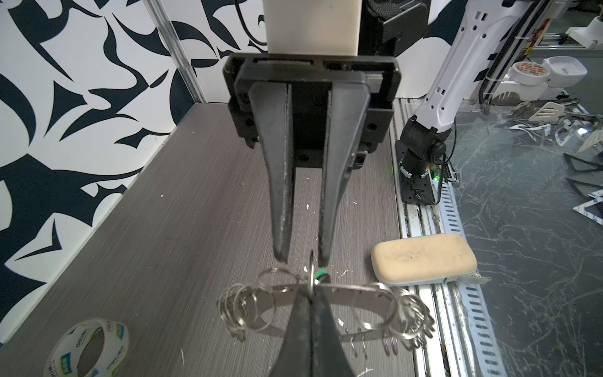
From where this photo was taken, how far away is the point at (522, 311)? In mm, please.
About 355 millimeters.

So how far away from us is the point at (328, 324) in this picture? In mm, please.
About 70 millimeters.

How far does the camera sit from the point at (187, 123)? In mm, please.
About 743 millimeters.

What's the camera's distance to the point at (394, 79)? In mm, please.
About 117 millimeters.

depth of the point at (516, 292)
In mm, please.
About 373 millimeters.

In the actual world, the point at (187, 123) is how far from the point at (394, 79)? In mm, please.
About 799 millimeters.

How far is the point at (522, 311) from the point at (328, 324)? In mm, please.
About 482 millimeters.

